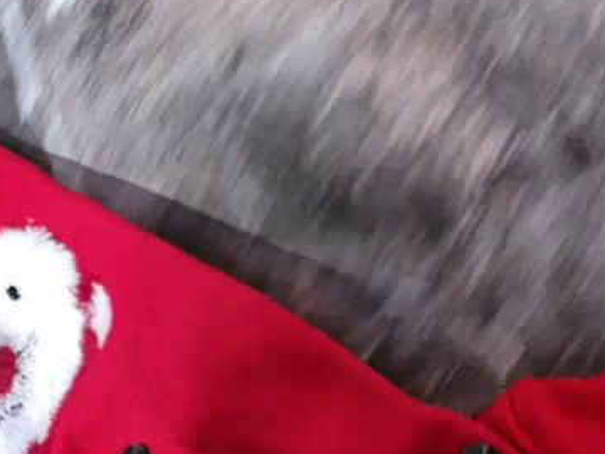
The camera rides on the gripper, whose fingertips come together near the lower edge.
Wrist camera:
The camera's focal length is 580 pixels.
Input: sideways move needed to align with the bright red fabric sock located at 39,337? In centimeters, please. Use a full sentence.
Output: The arm's lateral step to align the jaws with the bright red fabric sock located at 39,337 is 5.4 cm to the left.
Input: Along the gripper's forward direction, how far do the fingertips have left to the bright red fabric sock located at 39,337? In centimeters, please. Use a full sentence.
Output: Along the tool axis, the bright red fabric sock located at 39,337 sits beyond the tool tip by 2.8 cm.
